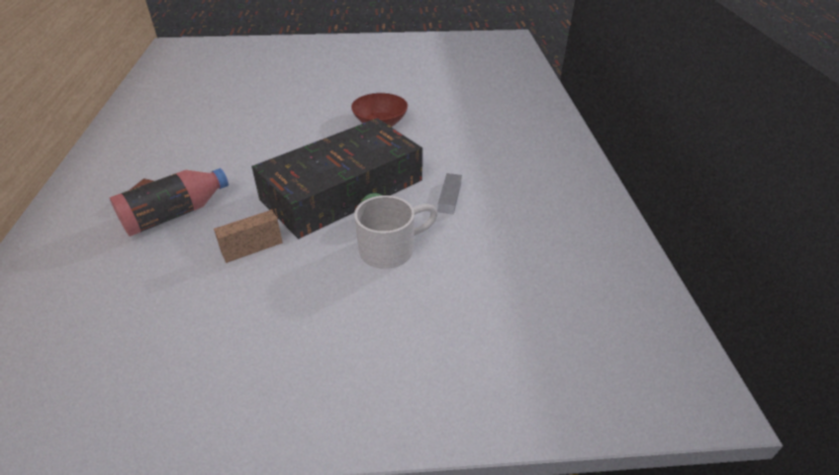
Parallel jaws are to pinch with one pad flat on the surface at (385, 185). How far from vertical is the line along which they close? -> approx. 90 deg
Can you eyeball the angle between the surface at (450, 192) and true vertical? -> approx. 89 deg
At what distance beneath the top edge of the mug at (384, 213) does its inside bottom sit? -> approx. 6.1 centimeters
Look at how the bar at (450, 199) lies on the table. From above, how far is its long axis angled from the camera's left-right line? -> approx. 79 deg
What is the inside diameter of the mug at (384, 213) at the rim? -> approx. 7.2 centimeters
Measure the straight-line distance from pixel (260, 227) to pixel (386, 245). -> approx. 17.4 centimeters
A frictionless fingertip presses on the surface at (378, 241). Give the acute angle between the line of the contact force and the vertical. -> approx. 89 deg
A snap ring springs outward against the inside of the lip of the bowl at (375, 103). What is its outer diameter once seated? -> approx. 10.0 centimeters
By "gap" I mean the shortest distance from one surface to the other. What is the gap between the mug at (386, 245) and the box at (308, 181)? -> approx. 5.6 centimeters
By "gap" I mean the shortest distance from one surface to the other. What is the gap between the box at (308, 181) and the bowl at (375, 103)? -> approx. 4.5 centimeters
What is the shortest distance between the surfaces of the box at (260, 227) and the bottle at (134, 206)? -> approx. 9.4 centimeters
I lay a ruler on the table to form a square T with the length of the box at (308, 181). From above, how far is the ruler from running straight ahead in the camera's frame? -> approx. 40 deg
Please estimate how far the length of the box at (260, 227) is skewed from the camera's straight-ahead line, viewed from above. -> approx. 59 deg
